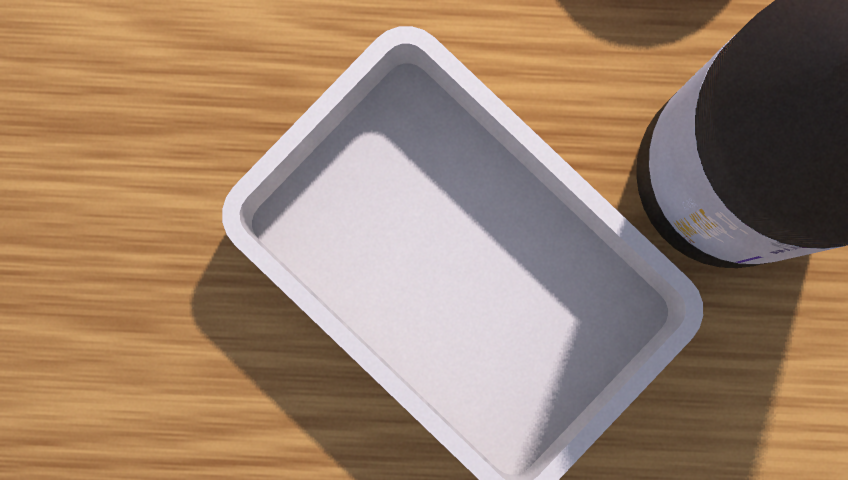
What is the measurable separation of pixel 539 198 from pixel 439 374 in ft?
0.260

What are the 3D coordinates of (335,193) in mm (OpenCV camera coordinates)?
(-35, -18, 690)

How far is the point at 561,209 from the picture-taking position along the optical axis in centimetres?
68.9

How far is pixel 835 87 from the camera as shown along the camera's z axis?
1.485 ft

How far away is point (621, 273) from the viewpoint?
2.257 ft

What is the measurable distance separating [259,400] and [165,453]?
1.66 inches

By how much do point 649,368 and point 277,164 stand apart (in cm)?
15.5

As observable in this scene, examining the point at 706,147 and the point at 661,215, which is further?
the point at 661,215

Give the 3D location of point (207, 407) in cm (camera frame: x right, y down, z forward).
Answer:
(-8.5, 6.6, 68.8)

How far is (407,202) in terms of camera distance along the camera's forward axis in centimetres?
69.0

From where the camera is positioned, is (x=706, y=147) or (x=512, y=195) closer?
(x=706, y=147)

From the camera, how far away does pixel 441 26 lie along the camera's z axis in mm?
697

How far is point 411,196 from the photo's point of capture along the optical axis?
2.263 ft

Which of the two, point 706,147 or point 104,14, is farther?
point 104,14

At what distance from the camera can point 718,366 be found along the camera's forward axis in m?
0.689

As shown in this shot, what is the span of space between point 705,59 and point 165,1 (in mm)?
215

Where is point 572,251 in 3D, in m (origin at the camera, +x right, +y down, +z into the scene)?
(0.058, 0.005, 0.689)

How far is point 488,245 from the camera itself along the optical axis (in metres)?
0.689

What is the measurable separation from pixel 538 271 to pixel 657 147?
8.3cm

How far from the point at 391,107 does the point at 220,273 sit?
94 mm

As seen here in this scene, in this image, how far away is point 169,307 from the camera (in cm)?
69.0
